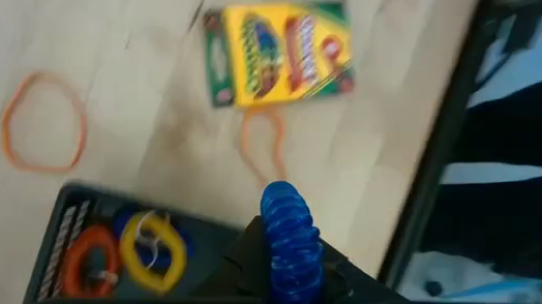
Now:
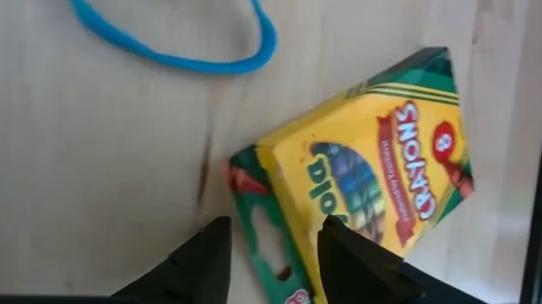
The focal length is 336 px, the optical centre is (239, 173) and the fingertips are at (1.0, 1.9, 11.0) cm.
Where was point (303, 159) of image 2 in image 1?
[240, 19]
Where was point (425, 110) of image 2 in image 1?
[321, 24]
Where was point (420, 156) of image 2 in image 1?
[311, 48]
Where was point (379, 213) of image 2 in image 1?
[278, 64]
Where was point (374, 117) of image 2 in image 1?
[285, 15]
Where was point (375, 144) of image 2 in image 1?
[283, 29]
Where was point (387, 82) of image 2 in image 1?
[300, 4]
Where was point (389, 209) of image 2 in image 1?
[285, 66]
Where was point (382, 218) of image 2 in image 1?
[280, 68]
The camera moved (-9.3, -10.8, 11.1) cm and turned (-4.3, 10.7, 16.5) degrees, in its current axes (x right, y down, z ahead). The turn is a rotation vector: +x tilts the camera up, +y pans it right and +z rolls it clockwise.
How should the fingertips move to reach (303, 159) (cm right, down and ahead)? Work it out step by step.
Match in image 1: (240, 19)
Lens distortion: small
With the camera's turn undone = (240, 19) rotated by (4.3, -10.7, -16.5) degrees = (125, -2)
Parallax in x = 125 − 303 = -178 px
Pixels from centre = 125 − 239 = -114 px
Depth = (focal length × move right − pixels from centre × move ahead) ÷ parallax = (336 × (-9.3) − (-114) × 11.1) ÷ (-178) = (-3124.8 − (-1265.4)) ÷ (-178) = -1859.4 ÷ (-178) = 10.4 cm
Right of the camera = (x − centre x) × depth ÷ focal length = (303 − 239) × 10.4 ÷ 336 = 2.0 cm
Down from the camera = (y − centre y) × depth ÷ focal length = (159 − 173) × 10.4 ÷ 336 = -0.4 cm
From the fingertips = (right, down, depth) − fingertips = (2.0, -0.4, 10.4) − (1.0, 1.9, 11.0) = (1.0, -2.3, -0.6) cm
Would closing now pinch that exact spot? no
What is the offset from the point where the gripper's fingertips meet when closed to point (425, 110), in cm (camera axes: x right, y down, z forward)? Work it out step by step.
Match in image 1: (321, 24)
Lens distortion: small
With the camera's turn undone = (321, 24) rotated by (4.3, -10.7, -16.5) degrees = (210, -13)
Parallax in x = 210 − 425 = -215 px
Pixels from centre = 210 − 239 = -29 px
Depth = (focal length × move right − pixels from centre × move ahead) ÷ parallax = (336 × (-9.3) − (-29) × 11.1) ÷ (-215) = (-3124.8 − (-321.9)) ÷ (-215) = -2802.9 ÷ (-215) = 13.0 cm
Right of the camera = (x − centre x) × depth ÷ focal length = (425 − 239) × 13.0 ÷ 336 = 7.2 cm
Down from the camera = (y − centre y) × depth ÷ focal length = (110 − 173) × 13.0 ÷ 336 = -2.4 cm
From the fingertips = (right, down, depth) − fingertips = (7.2, -2.4, 13.0) − (1.0, 1.9, 11.0) = (6.2, -4.3, 2.0) cm
Would closing now pinch that exact spot? no
